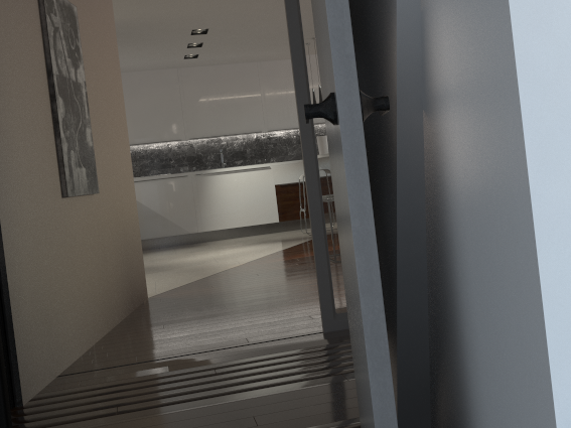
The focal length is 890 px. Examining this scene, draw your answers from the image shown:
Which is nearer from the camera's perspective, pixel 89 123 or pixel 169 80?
pixel 89 123

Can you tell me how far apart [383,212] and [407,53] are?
542mm

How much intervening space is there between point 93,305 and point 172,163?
798cm

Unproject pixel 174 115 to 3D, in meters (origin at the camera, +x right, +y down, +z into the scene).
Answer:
(-1.56, -1.41, 12.89)

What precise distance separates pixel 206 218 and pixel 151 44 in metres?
2.98

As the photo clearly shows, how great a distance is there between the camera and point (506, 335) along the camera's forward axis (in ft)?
3.85

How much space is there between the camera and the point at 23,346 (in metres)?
4.05

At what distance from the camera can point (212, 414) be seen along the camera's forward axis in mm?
3367

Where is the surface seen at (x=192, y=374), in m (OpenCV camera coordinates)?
(-0.41, 0.72, 4.12)

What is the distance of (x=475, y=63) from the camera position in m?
1.15

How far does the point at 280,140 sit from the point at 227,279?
597 cm

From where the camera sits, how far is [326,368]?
3.85 meters

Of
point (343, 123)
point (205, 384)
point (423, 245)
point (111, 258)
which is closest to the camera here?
point (343, 123)

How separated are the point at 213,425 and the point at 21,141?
185 centimetres

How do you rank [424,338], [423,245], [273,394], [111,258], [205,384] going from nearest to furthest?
[423,245]
[424,338]
[273,394]
[205,384]
[111,258]

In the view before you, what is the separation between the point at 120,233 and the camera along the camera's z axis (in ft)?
20.9

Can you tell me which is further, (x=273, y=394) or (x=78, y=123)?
(x=78, y=123)

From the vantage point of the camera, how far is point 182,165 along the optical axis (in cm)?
1326

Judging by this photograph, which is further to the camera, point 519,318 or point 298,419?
point 298,419

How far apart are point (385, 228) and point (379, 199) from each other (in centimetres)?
8

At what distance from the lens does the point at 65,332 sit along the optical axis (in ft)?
15.5

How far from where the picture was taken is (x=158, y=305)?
662cm

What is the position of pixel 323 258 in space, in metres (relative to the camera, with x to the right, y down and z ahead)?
(0.20, 0.23, 4.66)
